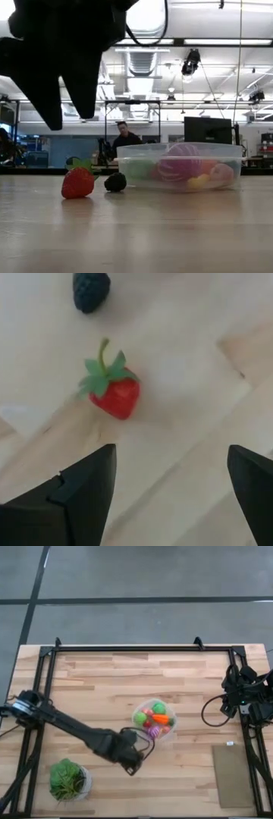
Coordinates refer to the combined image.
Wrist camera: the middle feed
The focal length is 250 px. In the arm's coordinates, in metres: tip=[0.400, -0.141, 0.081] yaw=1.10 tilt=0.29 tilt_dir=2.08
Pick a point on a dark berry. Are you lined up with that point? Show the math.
Dark berry: at (92, 290)
Where the gripper would land: (150, 429)
Error right in the picture ≈ -0.037 m
Error up in the picture ≈ 0.086 m
Picture right, in the arm's axes = (cos(yaw), sin(yaw)) = (cos(1.10), sin(1.10)) = (0.454, 0.891)
Picture up, in the arm's axes = (-sin(yaw), cos(yaw)) = (-0.891, 0.454)
Move = error right × picture right + error up × picture up = -0.037 × (0.454, 0.891) + 0.086 × (-0.891, 0.454) = (-0.093, 0.006) m
Goal = tip + move = (0.400, -0.141) + (-0.093, 0.006) = (0.307, -0.135) m
Distance to move = √((-0.093)² + 0.006²) = 0.093 m
Lined up (within 0.02 m)? 0.093 ≥ 0.02, so no
